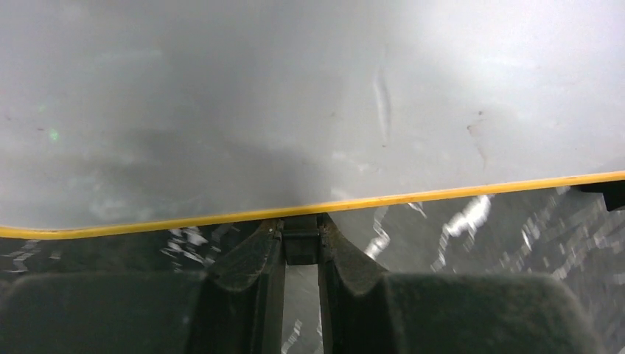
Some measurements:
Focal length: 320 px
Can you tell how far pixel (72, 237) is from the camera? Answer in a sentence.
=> The estimated depth of pixel (72, 237) from the camera is 14.0 cm.
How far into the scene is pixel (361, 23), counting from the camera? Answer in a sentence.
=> The z-distance from the camera to pixel (361, 23) is 13.6 cm.
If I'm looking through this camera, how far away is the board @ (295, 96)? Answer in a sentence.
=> The estimated depth of the board @ (295, 96) from the camera is 14.3 cm.
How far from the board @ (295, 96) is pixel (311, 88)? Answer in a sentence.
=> Between pixel (311, 88) and the board @ (295, 96), the distance is 0.8 cm.
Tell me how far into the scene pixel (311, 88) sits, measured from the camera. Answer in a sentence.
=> The distance from the camera to pixel (311, 88) is 14.3 cm.
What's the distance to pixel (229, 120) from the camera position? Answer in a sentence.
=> In camera coordinates, pixel (229, 120) has a depth of 14.3 cm.
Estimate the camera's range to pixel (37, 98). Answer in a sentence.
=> The depth at pixel (37, 98) is 13.0 cm.
